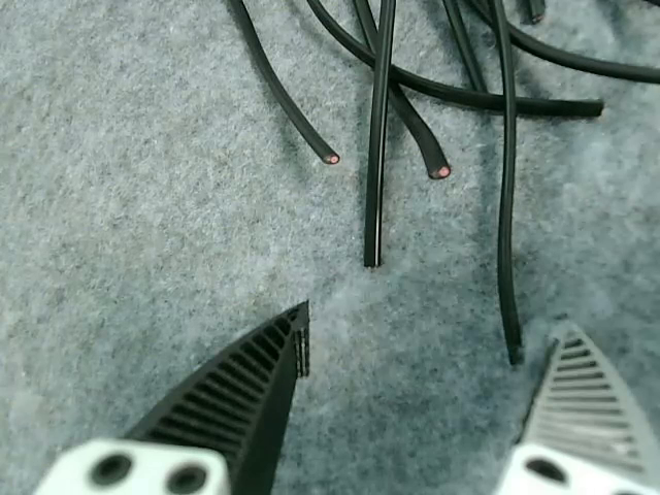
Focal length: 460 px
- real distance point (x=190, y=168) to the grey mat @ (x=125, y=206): 3.0 cm
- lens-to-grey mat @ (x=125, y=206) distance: 17.9 cm
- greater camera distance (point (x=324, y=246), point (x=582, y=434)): Point (x=324, y=246)
